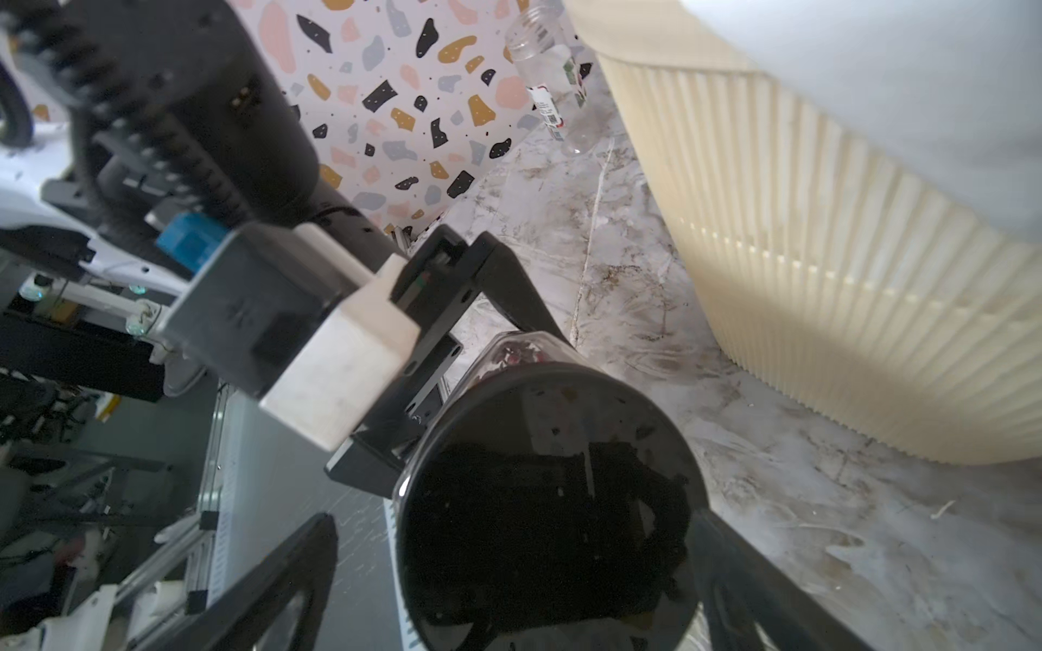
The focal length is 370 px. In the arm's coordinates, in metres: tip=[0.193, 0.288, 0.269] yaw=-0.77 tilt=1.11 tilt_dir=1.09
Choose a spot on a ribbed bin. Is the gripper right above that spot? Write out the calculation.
Ribbed bin: at (870, 299)
Going straight down, the gripper lands at: (680, 562)
Gap right in the image ~ 0.109 m
Gap up in the image ~ 0.068 m
Image right, in the arm's axes = (cos(yaw), sin(yaw)) = (cos(-0.77), sin(-0.77)) = (0.718, -0.696)
Image up, in the arm's axes = (-sin(yaw), cos(yaw)) = (0.696, 0.718)
Move = gap right * image right + gap up * image up = 0.109 * (0.718, -0.696) + 0.068 * (0.696, 0.718) = (0.126, -0.027) m
New position = tip + move = (0.193, 0.288) + (0.126, -0.027) = (0.319, 0.261) m
Length of the move = sqrt(0.126**2 + (-0.027)**2) = 0.129 m
Lined up (within 0.02 m)? 0.129 >= 0.02, so no
